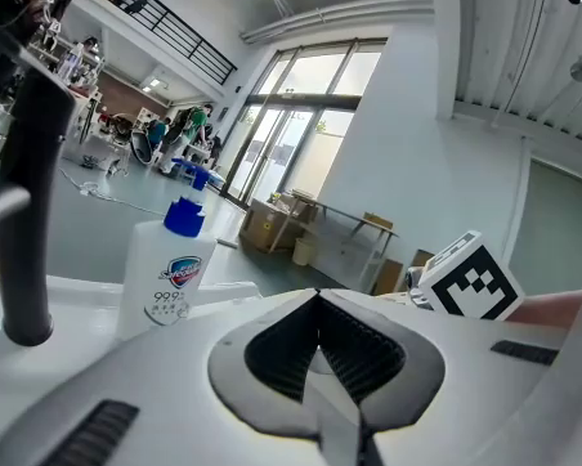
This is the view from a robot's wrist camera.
* **front-most of the spot at [339, 250], the spot at [361, 86]:** the spot at [339, 250]
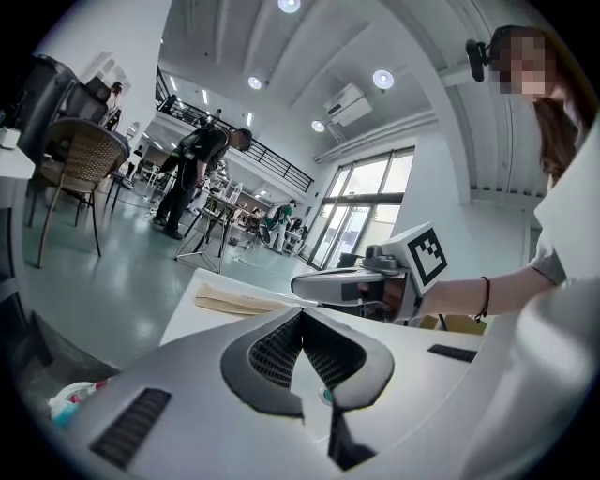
* **front-most of the spot at [232, 115], the spot at [391, 186]:** the spot at [391, 186]
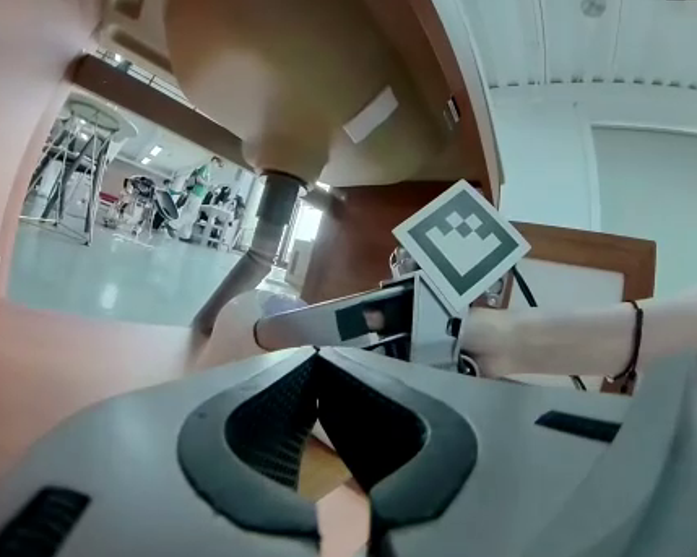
* **front-most of the spot at [481, 272], the spot at [166, 247]:** the spot at [481, 272]
